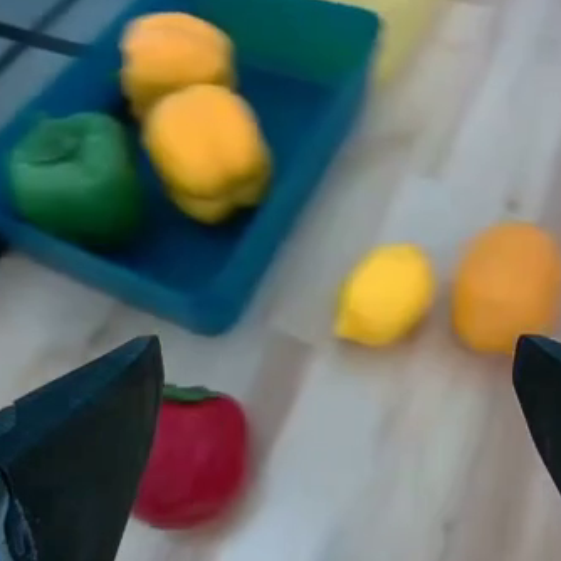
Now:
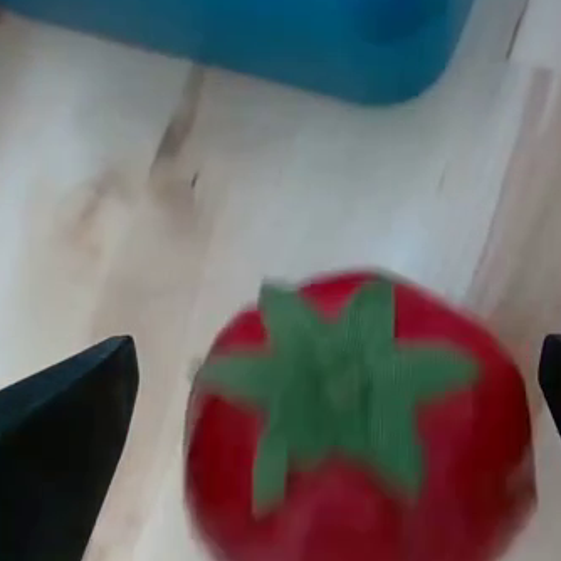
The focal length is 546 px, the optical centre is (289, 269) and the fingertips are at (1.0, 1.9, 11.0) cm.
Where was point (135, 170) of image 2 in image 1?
[69, 349]
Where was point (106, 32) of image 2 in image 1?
[76, 279]
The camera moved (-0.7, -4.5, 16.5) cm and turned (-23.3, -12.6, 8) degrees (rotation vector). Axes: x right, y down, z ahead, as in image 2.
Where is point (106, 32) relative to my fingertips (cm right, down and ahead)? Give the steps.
Match in image 1: (76, 279)
Lens distortion: small
Without the rotation = (76, 279) rotated by (23.3, 12.6, -8) degrees = (185, 75)
Parallax in x = 185 − 106 = 79 px
Pixels from centre = 185 − 289 = -104 px
Depth = (focal length × move right − pixels from centre × move ahead) / parallax = (546 × (-0.7) − (-104) × 16.5) / 79 = (-382.2 − (-1716)) / 79 = 1333.8 / 79 = 16.9 cm
Right of the camera = (x − centre x) × depth / focal length = (106 − 289) × 16.9 / 546 = -5.7 cm
Down from the camera = (y − centre y) × depth / focal length = (32 − 269) × 16.9 / 546 = -7.3 cm
From the fingertips = (right, down, depth) − fingertips = (-5.7, -7.3, 16.9) − (1.0, 1.9, 11.0) = (-6.7, -9.2, 5.9) cm
Would closing now pinch that exact spot? no
